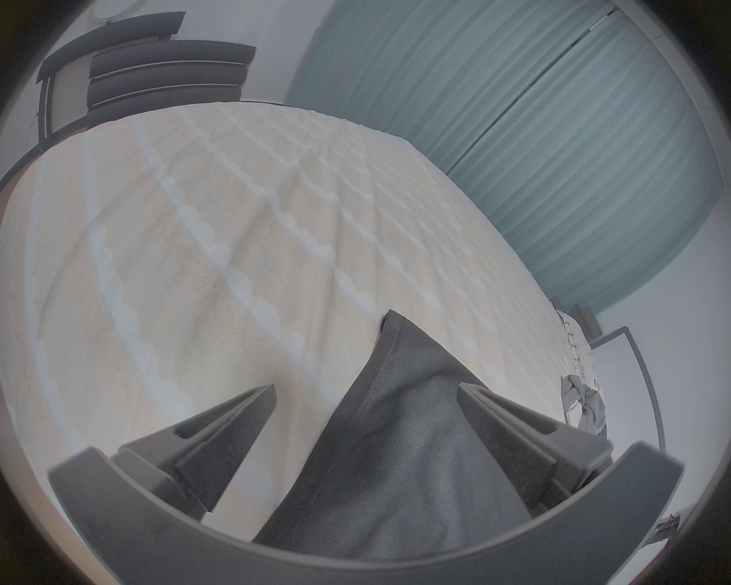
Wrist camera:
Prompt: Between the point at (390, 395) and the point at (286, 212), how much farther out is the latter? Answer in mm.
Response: 47 millimetres

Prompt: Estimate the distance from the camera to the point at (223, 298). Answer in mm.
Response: 113 millimetres

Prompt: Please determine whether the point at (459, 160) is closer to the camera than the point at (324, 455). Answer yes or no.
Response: no

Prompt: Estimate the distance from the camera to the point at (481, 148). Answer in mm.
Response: 970 millimetres

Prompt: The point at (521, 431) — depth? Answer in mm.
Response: 45 millimetres

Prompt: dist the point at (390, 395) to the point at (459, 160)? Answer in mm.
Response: 1476 millimetres

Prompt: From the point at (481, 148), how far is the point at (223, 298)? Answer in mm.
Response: 1519 millimetres

